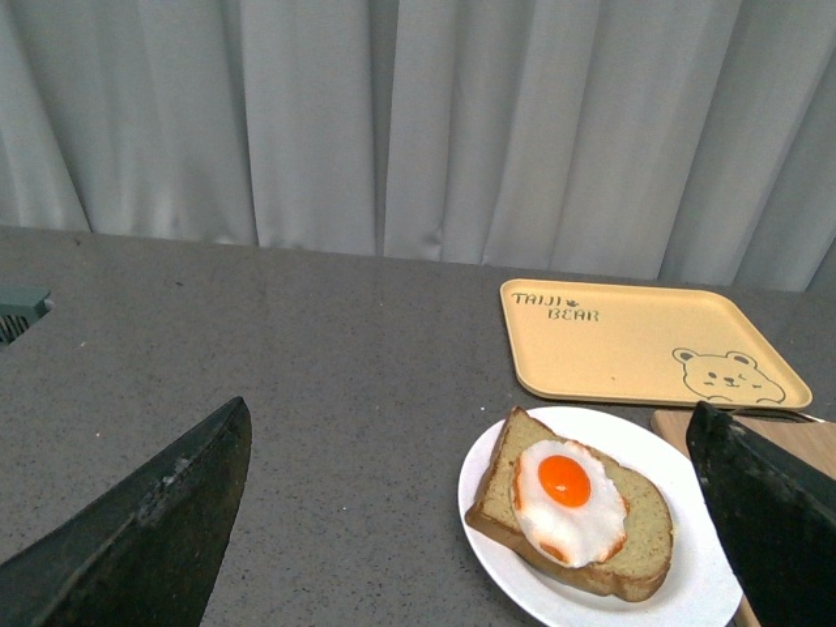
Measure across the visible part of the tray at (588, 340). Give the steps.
Physical size ≈ 31.7 cm
Opposite edges: (509, 337), (779, 354)
Apparent size = √((779 − 509)² + (354 − 337)²) = 271 px
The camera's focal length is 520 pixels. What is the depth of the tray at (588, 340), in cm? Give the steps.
Depth = focal length × physical size / apparent size = 520 × 31.7 / 271 = 60.8 cm
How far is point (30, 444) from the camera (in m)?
0.438
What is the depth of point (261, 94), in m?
0.646
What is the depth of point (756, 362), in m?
0.604
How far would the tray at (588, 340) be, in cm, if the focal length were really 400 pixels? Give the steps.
Depth = focal length × physical size / apparent size = 400 × 31.7 / 271 = 46.8 cm
